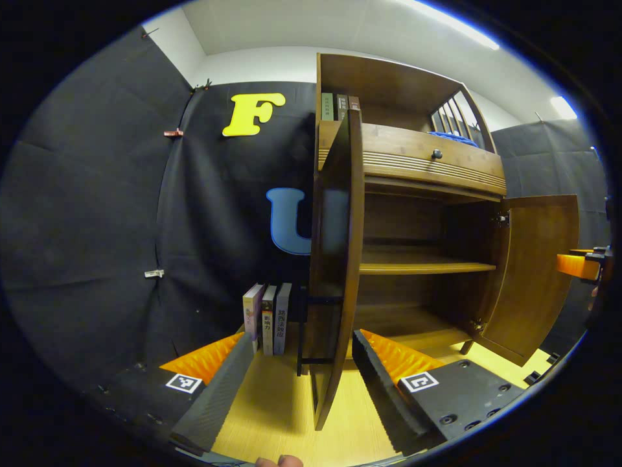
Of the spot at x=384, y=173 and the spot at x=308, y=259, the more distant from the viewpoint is the spot at x=308, y=259.
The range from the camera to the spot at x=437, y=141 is 41.4 centimeters.
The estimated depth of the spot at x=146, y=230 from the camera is 65.4 centimeters.
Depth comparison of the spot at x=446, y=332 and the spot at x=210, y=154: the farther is the spot at x=210, y=154.
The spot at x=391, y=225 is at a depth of 77.4 centimeters.
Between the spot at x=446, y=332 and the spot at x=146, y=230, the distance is 123.7 centimeters.
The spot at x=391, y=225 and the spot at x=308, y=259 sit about 37.6 centimeters from each other.
